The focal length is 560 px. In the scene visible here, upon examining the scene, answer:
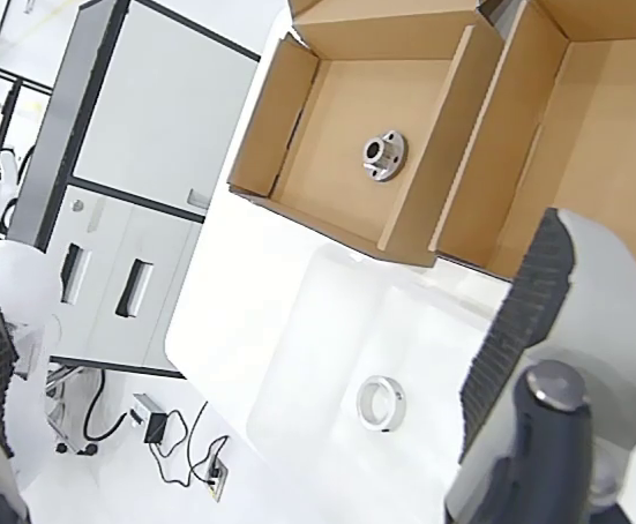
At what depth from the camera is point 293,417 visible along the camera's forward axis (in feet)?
1.775

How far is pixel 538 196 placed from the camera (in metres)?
0.454

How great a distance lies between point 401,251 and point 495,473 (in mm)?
421

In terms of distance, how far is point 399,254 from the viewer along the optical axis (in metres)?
0.490

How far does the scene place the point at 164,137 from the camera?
3.477ft

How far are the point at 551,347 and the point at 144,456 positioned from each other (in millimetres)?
2712

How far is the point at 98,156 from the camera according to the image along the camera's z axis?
0.985 m

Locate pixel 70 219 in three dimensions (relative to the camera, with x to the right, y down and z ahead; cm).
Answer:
(-46.3, -7.4, 98.2)

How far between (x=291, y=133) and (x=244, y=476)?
151.4 centimetres

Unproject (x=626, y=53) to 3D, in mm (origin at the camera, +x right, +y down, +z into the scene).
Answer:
(232, -158, 423)

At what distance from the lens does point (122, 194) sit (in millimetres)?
1038

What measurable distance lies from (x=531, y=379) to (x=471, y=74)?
1.463 feet

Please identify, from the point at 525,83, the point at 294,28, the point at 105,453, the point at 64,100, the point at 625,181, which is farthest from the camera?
the point at 105,453

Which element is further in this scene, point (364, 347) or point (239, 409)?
point (239, 409)

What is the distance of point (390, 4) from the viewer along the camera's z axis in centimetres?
57.1

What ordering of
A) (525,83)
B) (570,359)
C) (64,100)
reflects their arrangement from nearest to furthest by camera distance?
(570,359)
(525,83)
(64,100)

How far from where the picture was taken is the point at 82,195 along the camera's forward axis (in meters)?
0.985

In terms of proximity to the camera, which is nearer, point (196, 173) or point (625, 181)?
point (625, 181)

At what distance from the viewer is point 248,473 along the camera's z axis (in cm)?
190.5

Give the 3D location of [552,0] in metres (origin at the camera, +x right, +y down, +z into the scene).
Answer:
(0.175, -0.198, 0.419)

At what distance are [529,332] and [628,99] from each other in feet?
1.330

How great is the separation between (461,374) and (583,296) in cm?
40.9

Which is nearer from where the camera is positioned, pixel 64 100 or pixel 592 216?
pixel 592 216
